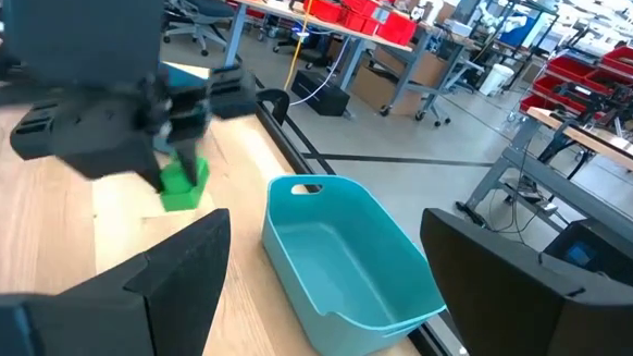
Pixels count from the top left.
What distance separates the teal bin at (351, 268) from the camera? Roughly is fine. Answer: about 17 in
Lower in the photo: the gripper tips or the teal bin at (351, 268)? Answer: the teal bin at (351, 268)
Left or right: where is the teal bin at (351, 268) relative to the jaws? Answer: right
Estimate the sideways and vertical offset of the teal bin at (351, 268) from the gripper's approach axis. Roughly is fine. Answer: 2 in right / 9 in down
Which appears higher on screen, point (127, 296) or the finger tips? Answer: the finger tips
